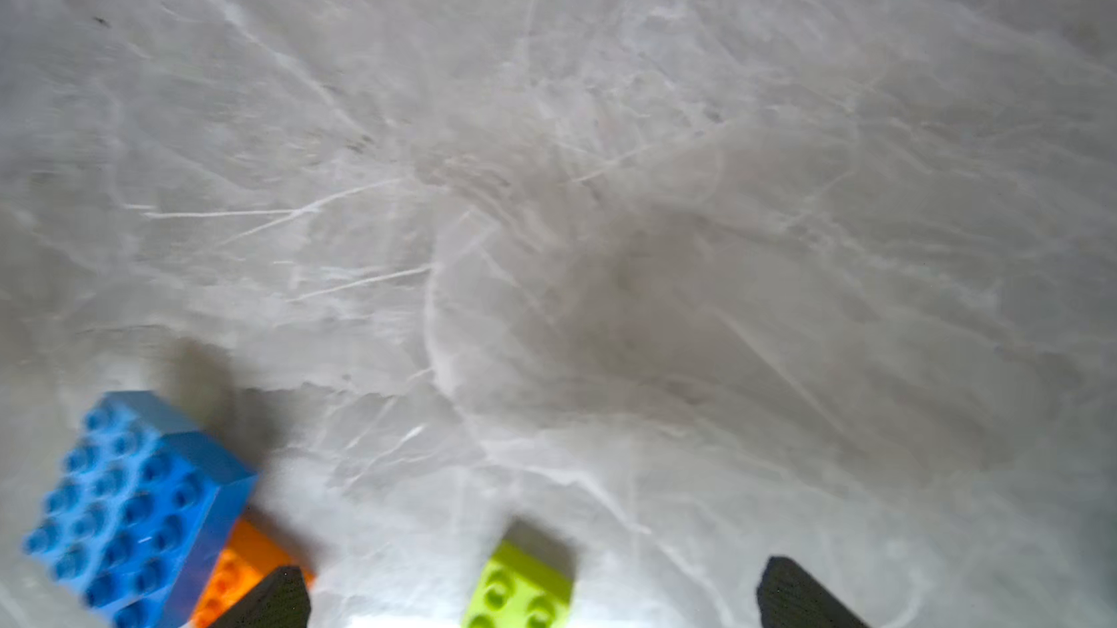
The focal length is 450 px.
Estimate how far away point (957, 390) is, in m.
0.15
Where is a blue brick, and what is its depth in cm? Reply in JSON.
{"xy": [143, 507], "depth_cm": 16.2}
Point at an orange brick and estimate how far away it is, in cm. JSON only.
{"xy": [249, 560], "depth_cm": 18.0}
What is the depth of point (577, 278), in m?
0.18
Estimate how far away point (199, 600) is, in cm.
17.6
